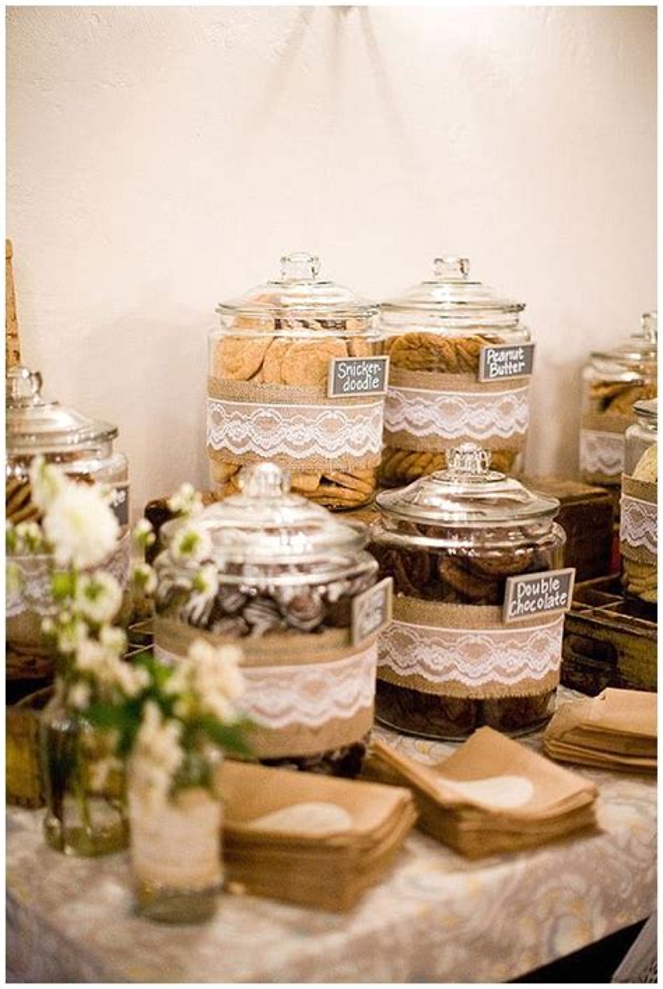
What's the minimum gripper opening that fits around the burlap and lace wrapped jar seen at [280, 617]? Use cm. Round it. 18 centimetres
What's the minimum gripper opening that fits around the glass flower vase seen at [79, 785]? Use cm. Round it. 6 centimetres
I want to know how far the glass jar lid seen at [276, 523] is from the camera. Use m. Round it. 1.64 metres
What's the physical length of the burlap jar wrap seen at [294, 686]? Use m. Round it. 0.19 metres
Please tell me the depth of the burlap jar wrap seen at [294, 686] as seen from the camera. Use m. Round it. 1.62 metres
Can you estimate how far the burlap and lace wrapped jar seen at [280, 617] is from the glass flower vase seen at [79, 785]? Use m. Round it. 0.21 metres
